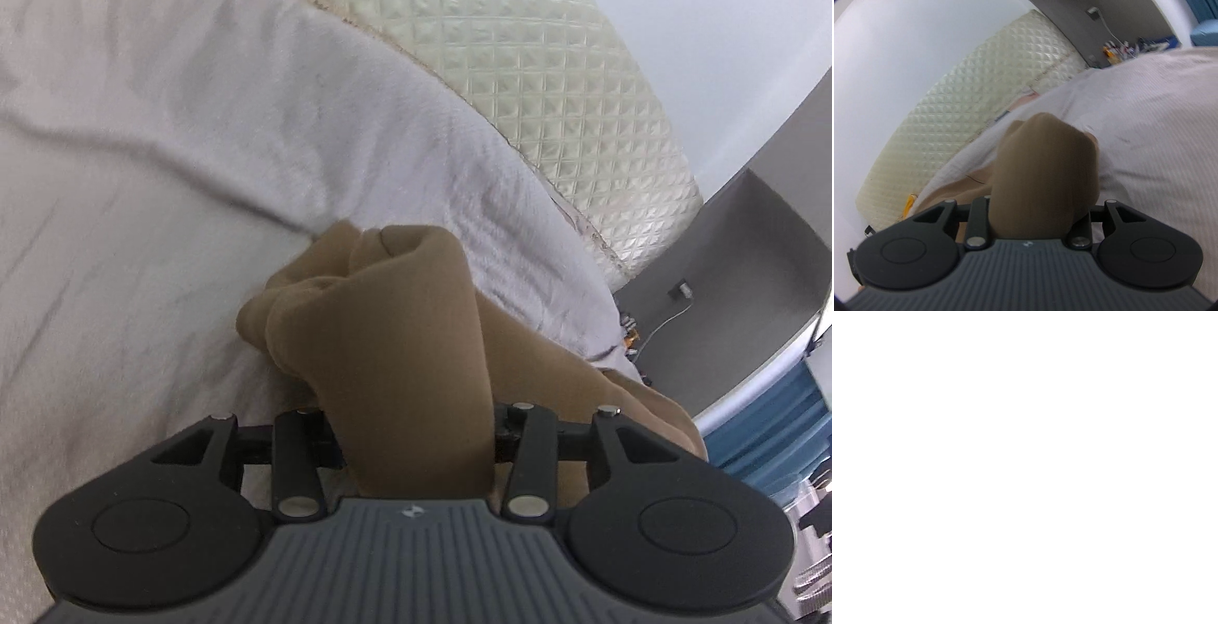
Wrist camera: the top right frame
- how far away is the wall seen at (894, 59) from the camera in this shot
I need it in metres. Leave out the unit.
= 0.768
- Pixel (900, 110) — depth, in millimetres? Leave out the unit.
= 823
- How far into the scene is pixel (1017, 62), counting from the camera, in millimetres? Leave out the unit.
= 821
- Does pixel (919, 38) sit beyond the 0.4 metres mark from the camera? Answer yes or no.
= yes
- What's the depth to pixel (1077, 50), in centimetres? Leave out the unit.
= 88.2
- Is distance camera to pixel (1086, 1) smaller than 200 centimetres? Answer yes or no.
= yes
